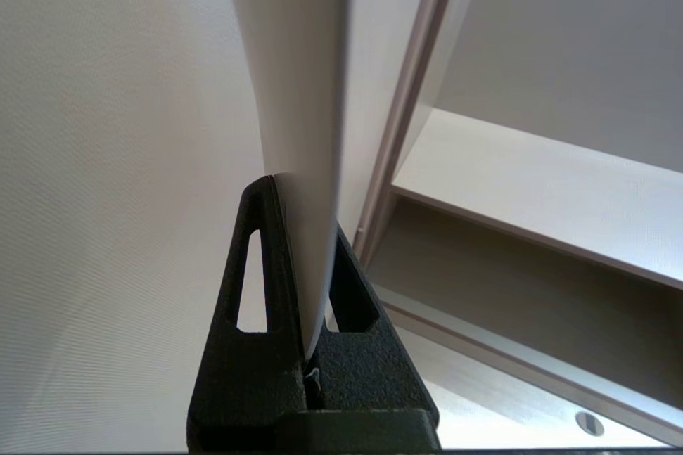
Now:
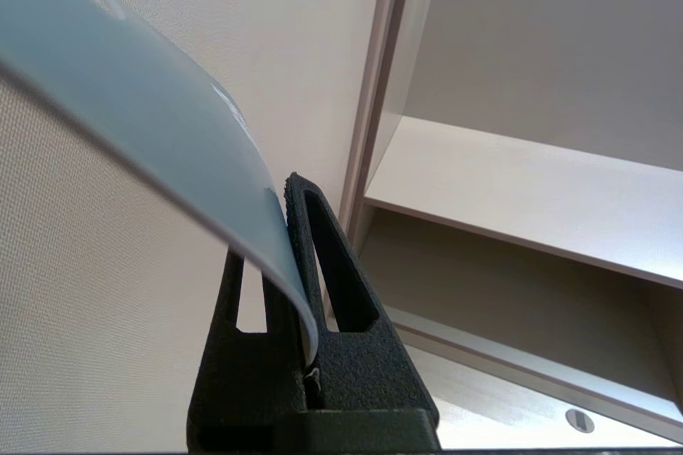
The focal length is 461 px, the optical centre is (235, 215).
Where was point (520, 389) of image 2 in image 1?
[532, 389]
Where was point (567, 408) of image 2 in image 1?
[578, 410]
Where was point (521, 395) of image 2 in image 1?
[533, 394]
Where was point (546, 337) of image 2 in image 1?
[561, 338]
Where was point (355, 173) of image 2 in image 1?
[385, 160]
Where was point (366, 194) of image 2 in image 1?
[394, 182]
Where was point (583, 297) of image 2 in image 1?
[601, 302]
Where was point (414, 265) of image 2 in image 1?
[433, 259]
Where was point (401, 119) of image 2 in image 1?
[432, 111]
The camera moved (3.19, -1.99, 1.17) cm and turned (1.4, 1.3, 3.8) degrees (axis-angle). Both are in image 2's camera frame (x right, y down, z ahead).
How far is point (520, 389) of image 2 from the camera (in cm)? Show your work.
In image 1: (532, 389)
Lens distortion: small
With the camera's turn undone = (532, 389) rotated by (-1.4, -1.3, -3.8) degrees = (531, 380)
Parallax in x = 531 − 520 = 11 px
Pixels from centre = 531 − 235 = 296 px
Depth = (focal length × move right − pixels from centre × move ahead) ÷ parallax = (461 × 3.19 − 296 × 1.17) ÷ 11 = (1470.59 − 346.32) ÷ 11 = 1124.27 ÷ 11 = 102.2 cm
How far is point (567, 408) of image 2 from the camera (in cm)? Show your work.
In image 1: (578, 410)
Lens distortion: too large to triangulate
Depth ≈ 99.5 cm
